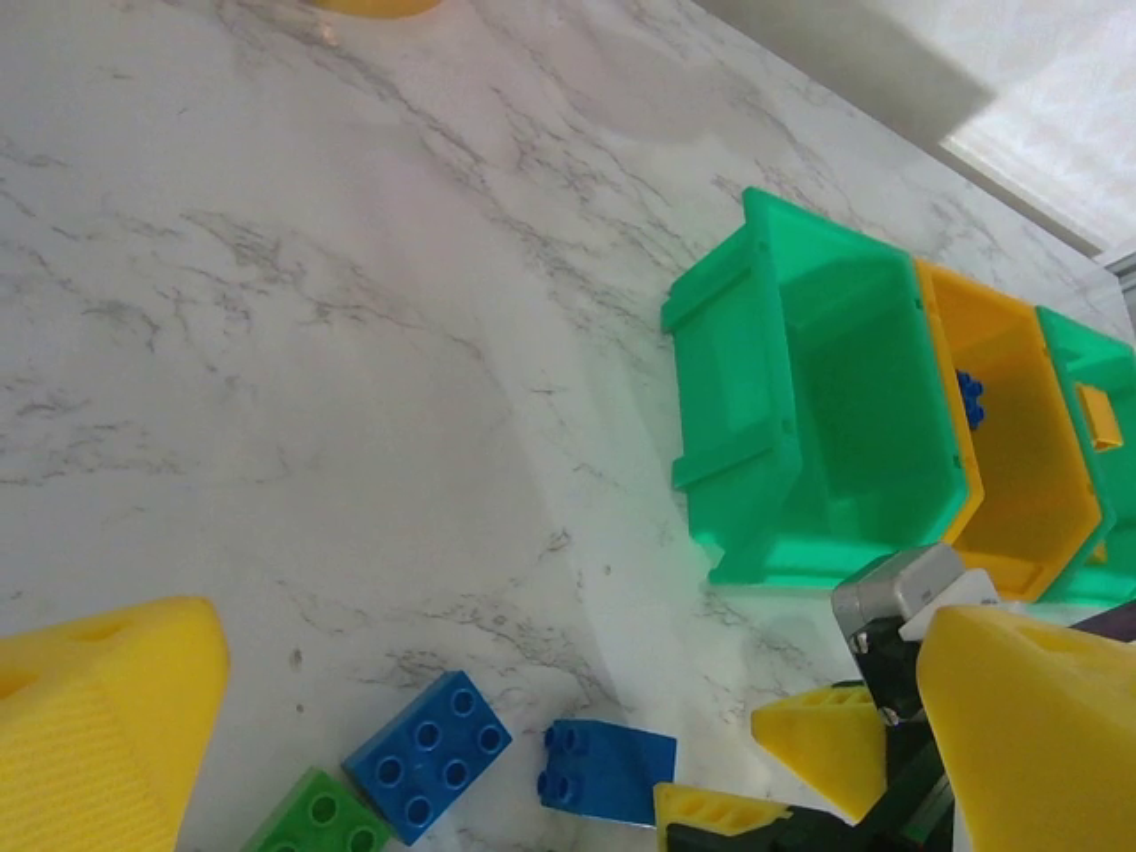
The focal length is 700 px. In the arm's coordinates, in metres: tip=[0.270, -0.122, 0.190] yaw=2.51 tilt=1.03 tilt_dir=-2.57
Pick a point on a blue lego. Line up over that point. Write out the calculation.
Blue lego: pixel (444, 741)
Where the gripper would land: (311, 687)
Error right in the image ≈ 0.042 m
Error up in the image ≈ -0.016 m
Image right, in the arm's axes = (cos(yaw), sin(yaw)) = (cos(2.51), sin(2.51)) = (-0.807, 0.590)
Image up, in the arm's axes = (-sin(yaw), cos(yaw)) = (-0.590, -0.807)
Move = error right * image right + error up * image up = 0.042 * (-0.807, 0.590) + (-0.016) * (-0.590, -0.807) = (-0.024, 0.038) m
Goal = tip + move = (0.270, -0.122) + (-0.024, 0.038) = (0.246, -0.084) m
Distance to move = sqrt((-0.024)^2 + 0.038^2) = 0.045 m
Already lined up (within 0.02 m)? 0.045 >= 0.02, so no
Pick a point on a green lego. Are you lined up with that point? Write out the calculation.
Green lego: pixel (316, 817)
Where the gripper would land: (311, 687)
Error right in the image ≈ 0.003 m
Error up in the image ≈ -0.038 m
Image right, in the arm's axes = (cos(yaw), sin(yaw)) = (cos(2.51), sin(2.51)) = (-0.807, 0.590)
Image up, in the arm's axes = (-sin(yaw), cos(yaw)) = (-0.590, -0.807)
Move = error right * image right + error up * image up = 0.003 * (-0.807, 0.590) + (-0.038) * (-0.590, -0.807) = (0.020, 0.032) m
Goal = tip + move = (0.270, -0.122) + (0.020, 0.032) = (0.290, -0.090) m
Distance to move = sqrt(0.020^2 + 0.032^2) = 0.038 m
Lined up (within 0.02 m)? 0.038 >= 0.02, so no
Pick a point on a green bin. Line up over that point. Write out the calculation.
Green bin: pixel (819, 465)
Where the gripper would land: (311, 687)
Error right in the image ≈ 0.263 m
Error up in the image ≈ 0.128 m
Image right, in the arm's axes = (cos(yaw), sin(yaw)) = (cos(2.51), sin(2.51)) = (-0.807, 0.590)
Image up, in the arm's axes = (-sin(yaw), cos(yaw)) = (-0.590, -0.807)
Move = error right * image right + error up * image up = 0.263 * (-0.807, 0.590) + 0.128 * (-0.590, -0.807) = (-0.288, 0.052) m
Goal = tip + move = (0.270, -0.122) + (-0.288, 0.052) = (-0.018, -0.070) m
Distance to move = sqrt((-0.288)^2 + 0.052^2) = 0.293 m
Already lined up (within 0.02 m)? 0.293 >= 0.02, so no
